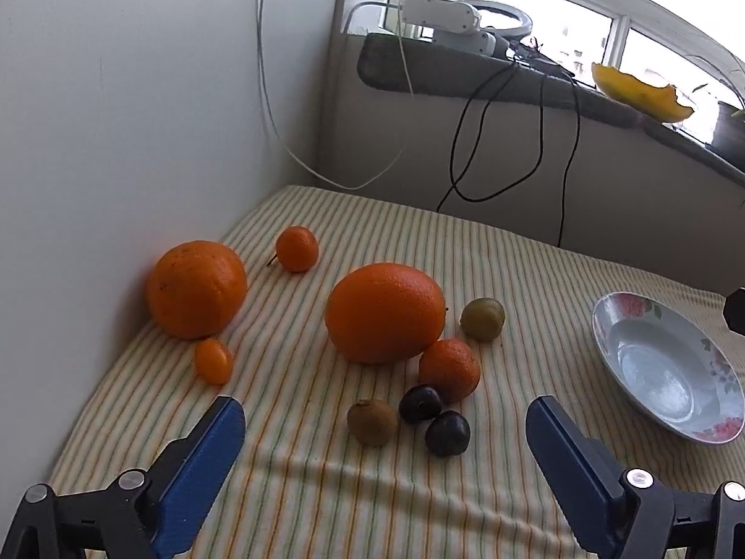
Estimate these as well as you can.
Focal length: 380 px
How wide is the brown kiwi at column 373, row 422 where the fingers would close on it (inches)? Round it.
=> 1 inch
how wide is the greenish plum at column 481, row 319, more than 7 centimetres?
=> no
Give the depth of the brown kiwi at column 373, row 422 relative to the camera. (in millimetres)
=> 189 millimetres
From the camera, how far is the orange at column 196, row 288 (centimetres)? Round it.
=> 21 centimetres
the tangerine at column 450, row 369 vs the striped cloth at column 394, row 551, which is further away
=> the tangerine
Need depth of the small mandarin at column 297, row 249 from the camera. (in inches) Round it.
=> 12 inches
